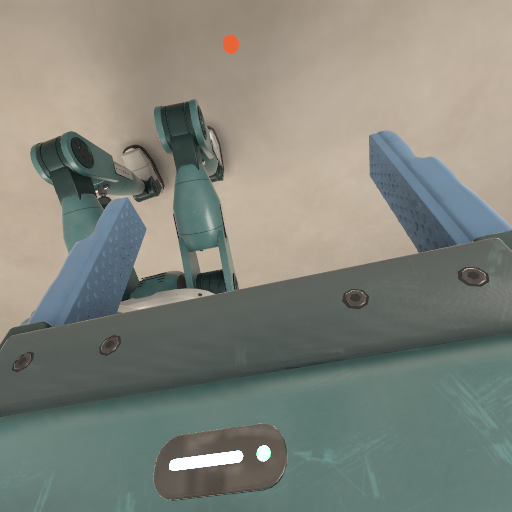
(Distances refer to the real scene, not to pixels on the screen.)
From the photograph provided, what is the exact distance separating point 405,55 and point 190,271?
0.990 meters

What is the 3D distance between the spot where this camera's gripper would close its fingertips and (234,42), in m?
1.037

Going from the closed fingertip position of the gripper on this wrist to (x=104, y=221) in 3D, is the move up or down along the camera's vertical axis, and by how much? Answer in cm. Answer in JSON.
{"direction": "down", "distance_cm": 1.8}

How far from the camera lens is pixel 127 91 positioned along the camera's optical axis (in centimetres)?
103.9

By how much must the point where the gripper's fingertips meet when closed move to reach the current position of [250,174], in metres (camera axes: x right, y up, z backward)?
(-0.018, 0.290, -1.121)

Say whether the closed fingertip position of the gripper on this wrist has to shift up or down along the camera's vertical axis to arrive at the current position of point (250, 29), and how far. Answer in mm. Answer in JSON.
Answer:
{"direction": "up", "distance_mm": 646}

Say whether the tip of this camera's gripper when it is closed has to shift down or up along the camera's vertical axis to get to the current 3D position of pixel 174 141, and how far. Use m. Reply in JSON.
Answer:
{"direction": "up", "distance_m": 0.220}

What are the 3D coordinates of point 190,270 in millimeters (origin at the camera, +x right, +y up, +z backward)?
(-148, -33, -724)

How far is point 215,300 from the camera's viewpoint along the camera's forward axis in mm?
69

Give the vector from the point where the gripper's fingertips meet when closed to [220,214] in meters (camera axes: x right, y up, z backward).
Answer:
(-0.077, 0.062, -0.585)

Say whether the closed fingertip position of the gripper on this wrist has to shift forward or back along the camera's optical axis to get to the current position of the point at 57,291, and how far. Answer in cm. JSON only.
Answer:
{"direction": "back", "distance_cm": 4.2}

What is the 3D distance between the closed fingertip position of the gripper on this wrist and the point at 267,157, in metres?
1.136

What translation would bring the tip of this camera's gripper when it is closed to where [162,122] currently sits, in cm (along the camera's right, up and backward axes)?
(-19.9, 25.7, -54.6)

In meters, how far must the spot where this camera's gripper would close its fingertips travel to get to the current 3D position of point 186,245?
0.598

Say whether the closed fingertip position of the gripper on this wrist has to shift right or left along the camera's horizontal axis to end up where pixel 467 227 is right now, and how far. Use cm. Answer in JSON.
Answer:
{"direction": "right", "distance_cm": 5.8}

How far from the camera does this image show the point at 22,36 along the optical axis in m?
0.922

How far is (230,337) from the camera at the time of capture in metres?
0.061

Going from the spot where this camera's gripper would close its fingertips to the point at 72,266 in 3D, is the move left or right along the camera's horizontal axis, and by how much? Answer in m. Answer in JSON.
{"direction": "left", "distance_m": 0.062}

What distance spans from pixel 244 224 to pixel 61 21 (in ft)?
2.916

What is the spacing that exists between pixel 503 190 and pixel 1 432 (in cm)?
182.7
